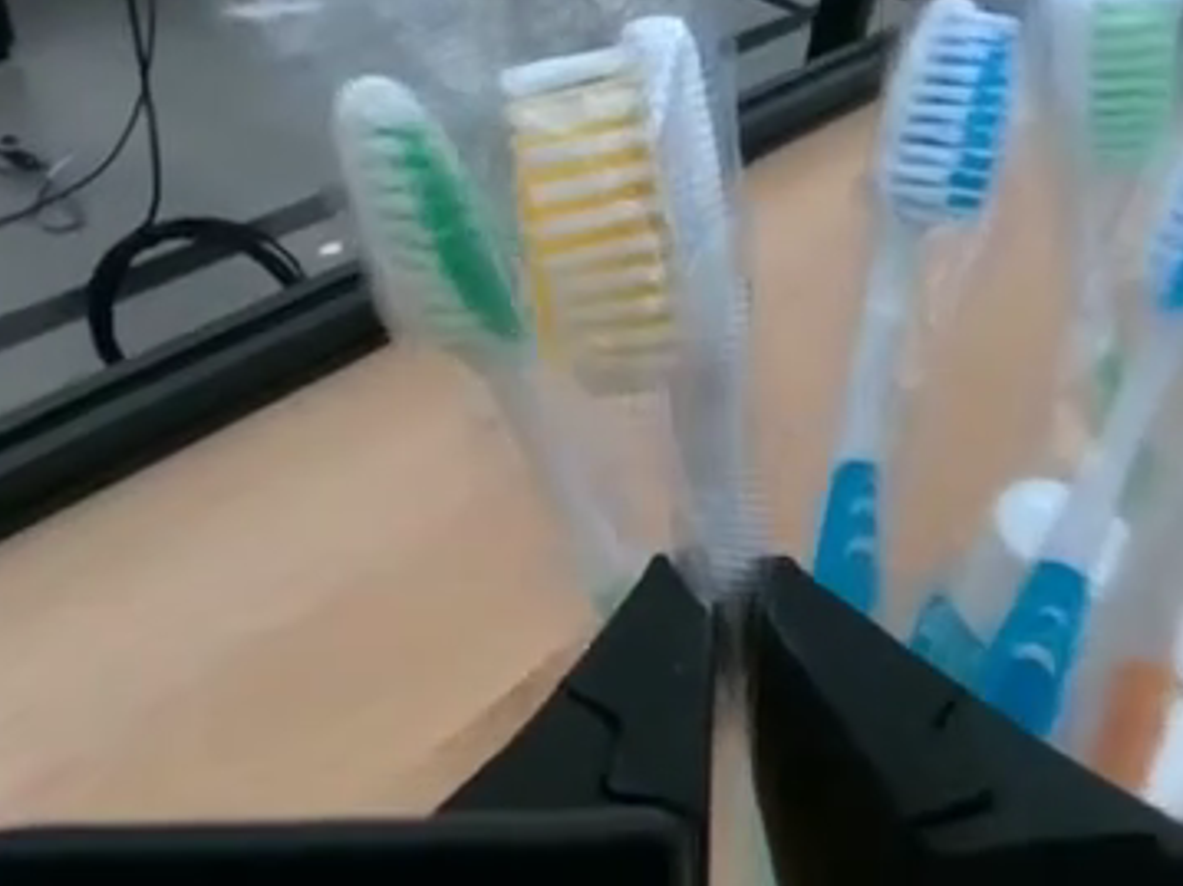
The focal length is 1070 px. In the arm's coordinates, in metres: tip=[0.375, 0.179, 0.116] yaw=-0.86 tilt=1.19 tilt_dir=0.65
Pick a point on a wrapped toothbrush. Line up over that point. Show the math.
Wrapped toothbrush: at (614, 268)
Where the gripper would land: below the image
Offset right in the image ≈ -0.015 m
Offset up in the image ≈ 0.013 m
Image right, in the arm's axes = (cos(yaw), sin(yaw)) = (cos(-0.86), sin(-0.86)) = (0.652, -0.758)
Image up, in the arm's axes = (-sin(yaw), cos(yaw)) = (0.758, 0.652)
Move = offset right × image right + offset up × image up = -0.015 × (0.652, -0.758) + 0.013 × (0.758, 0.652) = (0.000, 0.020) m
Target = tip + move = (0.375, 0.179) + (0.000, 0.020) = (0.375, 0.199) m
Length of the move = √(0.000² + 0.020²) = 0.02000 m
Lined up already (within 0.02 m)? 0.02000 ≥ 0.02, so no
